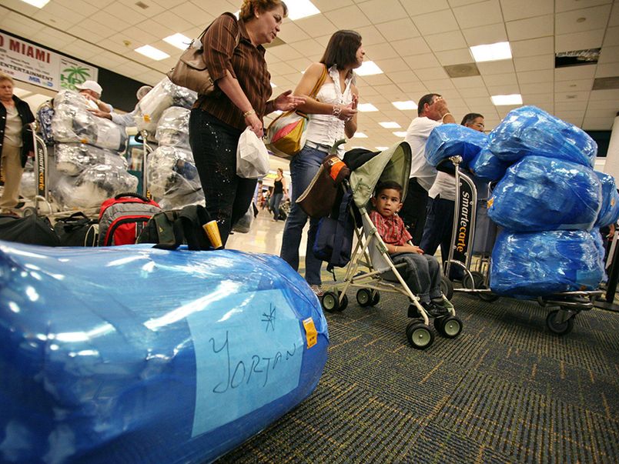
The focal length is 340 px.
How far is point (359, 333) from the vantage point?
5.31 feet

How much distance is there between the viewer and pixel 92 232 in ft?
5.32

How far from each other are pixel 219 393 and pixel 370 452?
471 mm

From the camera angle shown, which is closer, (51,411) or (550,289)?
(51,411)

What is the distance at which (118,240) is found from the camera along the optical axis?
136cm

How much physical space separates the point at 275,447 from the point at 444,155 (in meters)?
2.12

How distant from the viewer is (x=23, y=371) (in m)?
0.41

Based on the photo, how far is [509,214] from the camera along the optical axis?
1961 millimetres

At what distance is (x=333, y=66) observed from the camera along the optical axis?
191cm

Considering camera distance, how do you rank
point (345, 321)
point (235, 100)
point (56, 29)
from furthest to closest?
point (56, 29) → point (345, 321) → point (235, 100)

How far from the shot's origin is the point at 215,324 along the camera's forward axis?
1.93 ft

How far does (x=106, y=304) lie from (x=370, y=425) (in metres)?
0.76

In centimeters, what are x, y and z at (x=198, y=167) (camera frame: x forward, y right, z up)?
(135, -44, 26)

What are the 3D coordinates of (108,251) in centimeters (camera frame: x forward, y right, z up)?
(61, -36, -3)

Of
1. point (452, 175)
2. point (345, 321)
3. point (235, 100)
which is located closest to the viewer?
point (235, 100)

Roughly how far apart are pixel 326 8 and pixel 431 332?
5085mm

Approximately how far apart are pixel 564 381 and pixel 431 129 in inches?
71.6

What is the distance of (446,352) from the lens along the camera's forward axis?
153 centimetres

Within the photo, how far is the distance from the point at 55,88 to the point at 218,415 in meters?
9.63

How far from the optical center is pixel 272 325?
27.4 inches

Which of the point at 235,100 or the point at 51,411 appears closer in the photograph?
the point at 51,411

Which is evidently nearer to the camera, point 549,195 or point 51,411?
point 51,411

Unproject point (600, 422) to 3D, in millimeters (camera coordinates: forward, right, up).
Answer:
(1112, 932, -611)
